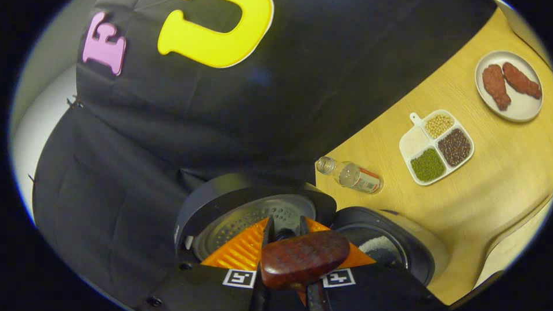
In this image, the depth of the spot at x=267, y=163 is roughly 70 cm.
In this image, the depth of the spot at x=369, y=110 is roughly 51 cm.
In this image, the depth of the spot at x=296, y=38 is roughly 36 cm.
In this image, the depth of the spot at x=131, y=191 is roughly 71 cm.
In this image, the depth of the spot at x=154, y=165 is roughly 73 cm.
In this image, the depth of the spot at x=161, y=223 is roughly 76 cm.
